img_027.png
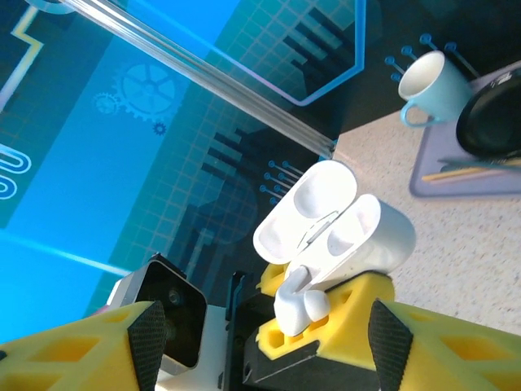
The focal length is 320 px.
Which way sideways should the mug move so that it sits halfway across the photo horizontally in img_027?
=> Left.
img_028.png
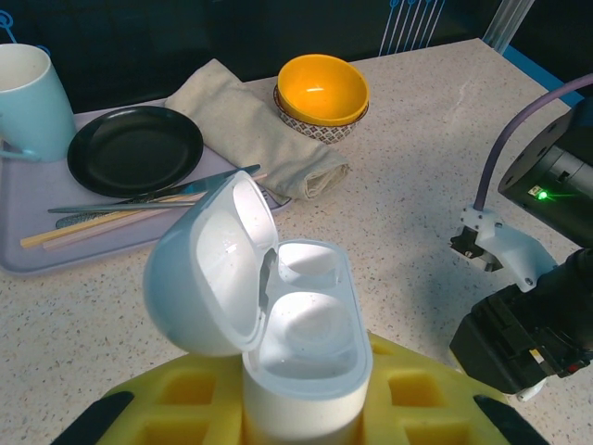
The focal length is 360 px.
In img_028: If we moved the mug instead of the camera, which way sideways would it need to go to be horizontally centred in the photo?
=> Right.
